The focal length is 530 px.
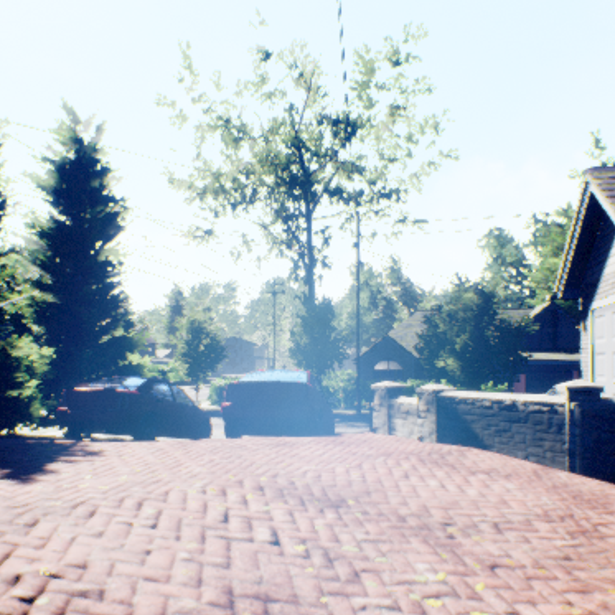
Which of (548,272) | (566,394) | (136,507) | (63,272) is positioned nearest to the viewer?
(136,507)

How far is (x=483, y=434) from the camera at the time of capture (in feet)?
25.2

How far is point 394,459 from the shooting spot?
6.80 m

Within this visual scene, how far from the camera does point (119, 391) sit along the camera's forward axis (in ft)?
37.1

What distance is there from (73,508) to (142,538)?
40.3 inches

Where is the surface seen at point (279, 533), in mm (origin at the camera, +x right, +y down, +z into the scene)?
(-226, 1807, 4027)

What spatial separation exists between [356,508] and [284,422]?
516 centimetres

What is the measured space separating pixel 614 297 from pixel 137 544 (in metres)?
11.6

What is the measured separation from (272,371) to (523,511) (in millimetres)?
6842

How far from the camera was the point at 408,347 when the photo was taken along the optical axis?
4452 centimetres

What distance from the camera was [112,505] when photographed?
458cm

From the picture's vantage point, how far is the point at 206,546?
3.72 meters

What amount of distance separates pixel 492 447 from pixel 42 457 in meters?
6.37

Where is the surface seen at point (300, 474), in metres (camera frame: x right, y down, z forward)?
(-0.08, 1.93, 5.89)

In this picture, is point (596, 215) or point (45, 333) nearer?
point (596, 215)

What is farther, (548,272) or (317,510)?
(548,272)

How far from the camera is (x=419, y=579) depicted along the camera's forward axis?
3.28 metres

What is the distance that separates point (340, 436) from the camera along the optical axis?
366 inches

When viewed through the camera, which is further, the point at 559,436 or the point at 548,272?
the point at 548,272

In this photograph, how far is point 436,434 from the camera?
826 centimetres

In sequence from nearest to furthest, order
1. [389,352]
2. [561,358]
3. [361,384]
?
[361,384]
[561,358]
[389,352]

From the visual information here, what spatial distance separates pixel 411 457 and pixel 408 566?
347 cm

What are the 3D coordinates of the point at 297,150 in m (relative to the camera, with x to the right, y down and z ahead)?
(-0.68, -9.73, 34.63)
